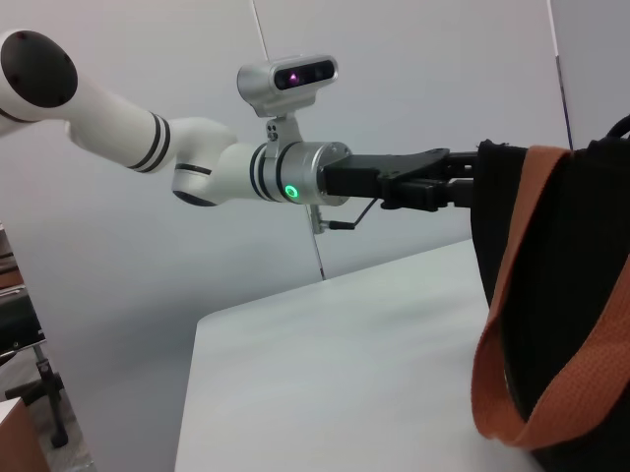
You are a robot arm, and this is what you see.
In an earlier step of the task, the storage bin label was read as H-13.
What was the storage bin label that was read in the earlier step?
The storage bin label was read as H-13.

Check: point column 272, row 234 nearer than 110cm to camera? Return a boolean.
True

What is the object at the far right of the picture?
A fabric bag with straps

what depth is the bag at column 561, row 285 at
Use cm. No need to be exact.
30cm.

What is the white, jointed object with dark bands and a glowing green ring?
It is a robotic arm.

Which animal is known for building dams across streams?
The beaver

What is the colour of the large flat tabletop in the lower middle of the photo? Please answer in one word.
White

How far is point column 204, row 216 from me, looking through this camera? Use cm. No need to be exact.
82cm.

